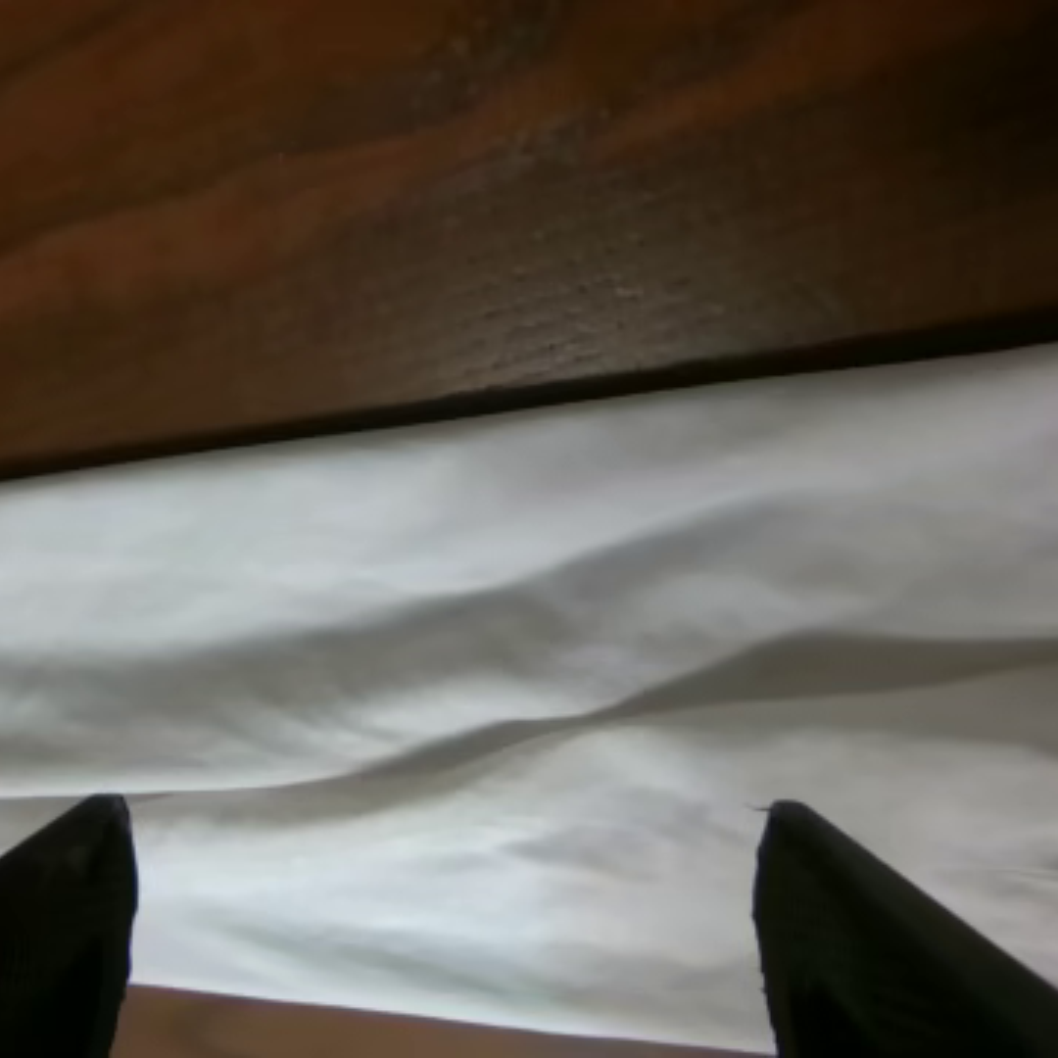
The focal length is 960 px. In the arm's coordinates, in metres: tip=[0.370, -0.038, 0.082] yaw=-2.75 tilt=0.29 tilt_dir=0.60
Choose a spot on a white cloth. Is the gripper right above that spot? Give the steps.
White cloth: pixel (445, 659)
Spot straight below the gripper: (591, 488)
Gap right in the picture ≈ -0.026 m
Gap up in the picture ≈ -0.043 m
Picture right, in the arm's axes = (cos(yaw), sin(yaw)) = (cos(-2.75), sin(-2.75)) = (-0.924, -0.382)
Picture up, in the arm's axes = (-sin(yaw), cos(yaw)) = (0.382, -0.924)
Move = gap right × picture right + gap up × picture up = -0.026 × (-0.924, -0.382) + (-0.043) × (0.382, -0.924) = (0.008, 0.050) m
New position = tip + move = (0.370, -0.038) + (0.008, 0.050) = (0.378, 0.012) m
Distance to move = √(0.008² + 0.050²) = 0.051 m
Lined up (within 0.02 m)? 0.051 ≥ 0.02, so no
